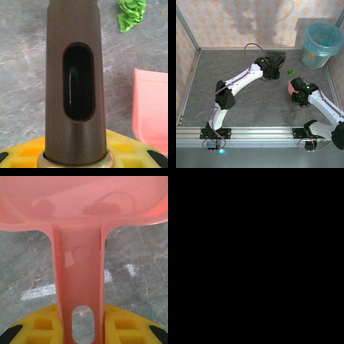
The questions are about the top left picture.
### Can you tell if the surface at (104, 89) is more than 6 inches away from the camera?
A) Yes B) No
A) Yes

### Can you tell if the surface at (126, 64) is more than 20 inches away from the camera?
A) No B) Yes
A) No

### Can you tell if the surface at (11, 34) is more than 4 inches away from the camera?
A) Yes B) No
A) Yes

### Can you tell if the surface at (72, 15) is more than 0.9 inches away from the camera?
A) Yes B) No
A) Yes

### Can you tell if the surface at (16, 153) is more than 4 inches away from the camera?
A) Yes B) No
B) No

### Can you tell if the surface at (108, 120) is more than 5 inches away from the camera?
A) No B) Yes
B) Yes

